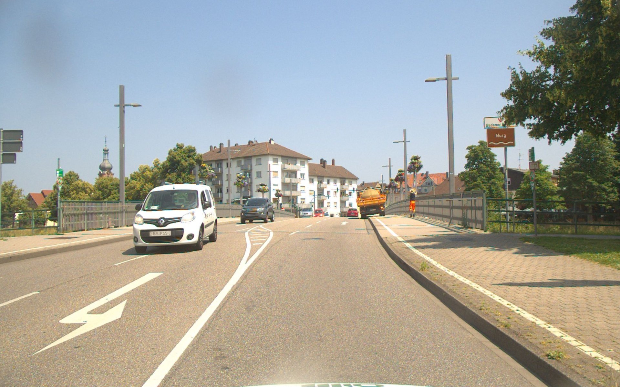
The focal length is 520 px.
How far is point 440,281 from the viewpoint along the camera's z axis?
27.0ft

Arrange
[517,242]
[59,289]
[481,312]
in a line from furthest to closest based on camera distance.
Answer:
[517,242]
[59,289]
[481,312]

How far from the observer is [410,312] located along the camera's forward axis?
668cm

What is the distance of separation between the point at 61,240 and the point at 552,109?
52.0 ft

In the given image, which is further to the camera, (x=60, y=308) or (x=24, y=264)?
(x=24, y=264)

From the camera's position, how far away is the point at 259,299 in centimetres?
728

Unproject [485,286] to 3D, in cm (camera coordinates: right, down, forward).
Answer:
(245, 133, 751)

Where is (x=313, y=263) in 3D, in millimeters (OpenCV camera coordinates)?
(-36, 1480, 11089)

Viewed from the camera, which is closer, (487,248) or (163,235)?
(487,248)

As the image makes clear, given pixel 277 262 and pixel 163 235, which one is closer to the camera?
pixel 277 262

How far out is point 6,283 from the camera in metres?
9.20

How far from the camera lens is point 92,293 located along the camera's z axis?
7798mm

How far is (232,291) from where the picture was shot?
7908mm

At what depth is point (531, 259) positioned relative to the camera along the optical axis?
32.3ft

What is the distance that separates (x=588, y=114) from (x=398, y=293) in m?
7.64

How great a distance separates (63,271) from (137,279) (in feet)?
8.14

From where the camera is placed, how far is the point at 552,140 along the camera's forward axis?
13.3 metres

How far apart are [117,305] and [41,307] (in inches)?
39.8

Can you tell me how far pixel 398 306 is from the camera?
699 centimetres

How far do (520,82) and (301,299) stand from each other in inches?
353

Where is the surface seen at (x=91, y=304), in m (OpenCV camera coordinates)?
(-3.02, 1.47, 7.05)

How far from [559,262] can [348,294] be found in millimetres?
4197

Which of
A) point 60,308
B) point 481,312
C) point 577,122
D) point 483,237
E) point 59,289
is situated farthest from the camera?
point 483,237
